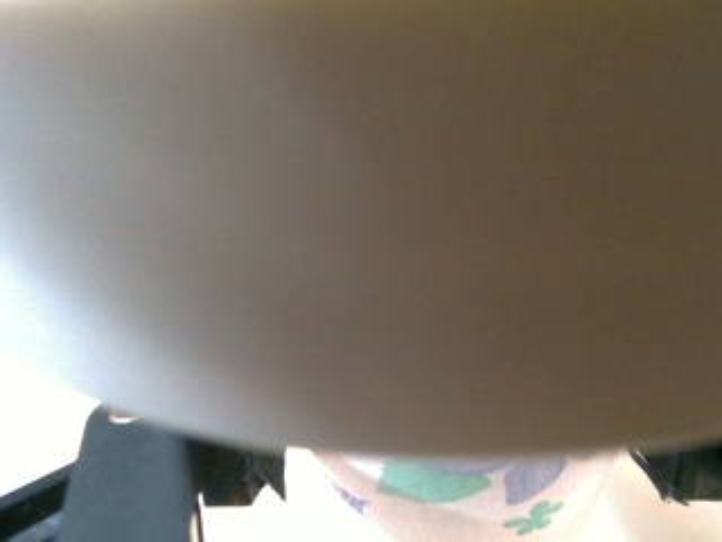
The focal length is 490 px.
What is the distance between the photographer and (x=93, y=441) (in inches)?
2.76

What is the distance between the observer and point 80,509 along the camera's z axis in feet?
0.201

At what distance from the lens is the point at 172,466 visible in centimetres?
6.6

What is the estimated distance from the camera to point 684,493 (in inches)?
3.10

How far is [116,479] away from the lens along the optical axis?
6.4cm
